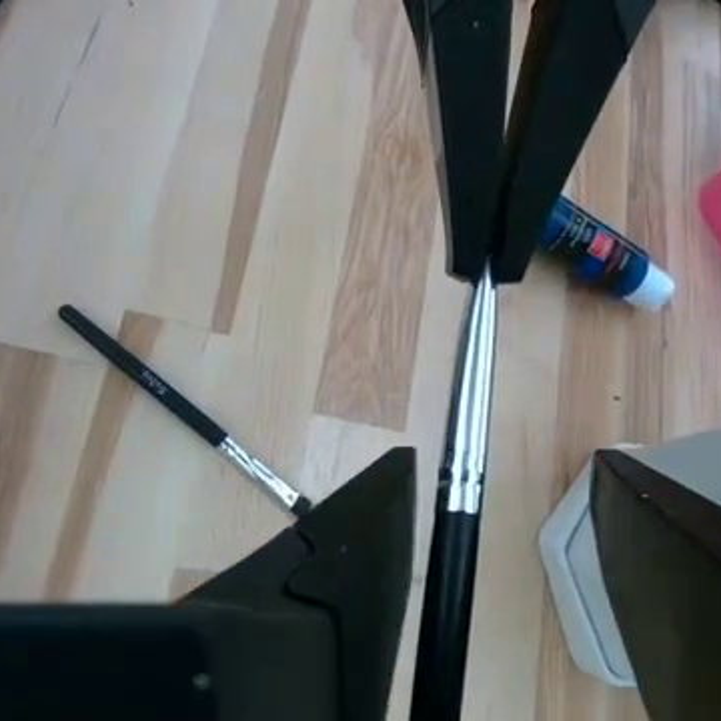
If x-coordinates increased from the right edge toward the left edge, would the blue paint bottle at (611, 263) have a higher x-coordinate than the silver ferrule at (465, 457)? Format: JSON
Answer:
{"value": "no"}
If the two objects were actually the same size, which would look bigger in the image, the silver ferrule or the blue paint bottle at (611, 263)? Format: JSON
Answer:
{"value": "the silver ferrule"}
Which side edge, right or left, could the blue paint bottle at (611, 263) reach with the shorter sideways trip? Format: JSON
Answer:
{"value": "right"}
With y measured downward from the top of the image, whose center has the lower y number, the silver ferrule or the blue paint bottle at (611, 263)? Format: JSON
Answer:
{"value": "the blue paint bottle"}
